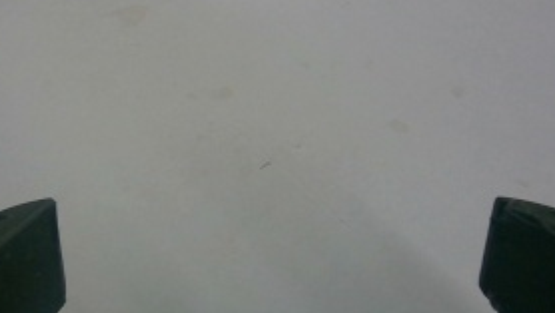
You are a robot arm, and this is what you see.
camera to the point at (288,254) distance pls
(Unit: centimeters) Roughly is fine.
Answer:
18 centimeters
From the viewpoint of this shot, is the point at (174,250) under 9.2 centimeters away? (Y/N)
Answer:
N
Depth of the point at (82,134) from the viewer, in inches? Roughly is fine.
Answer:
8 inches
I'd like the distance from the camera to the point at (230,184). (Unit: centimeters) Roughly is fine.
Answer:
20 centimeters
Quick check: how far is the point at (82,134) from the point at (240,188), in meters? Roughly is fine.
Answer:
0.09 meters
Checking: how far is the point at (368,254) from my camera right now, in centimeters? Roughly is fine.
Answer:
18 centimeters
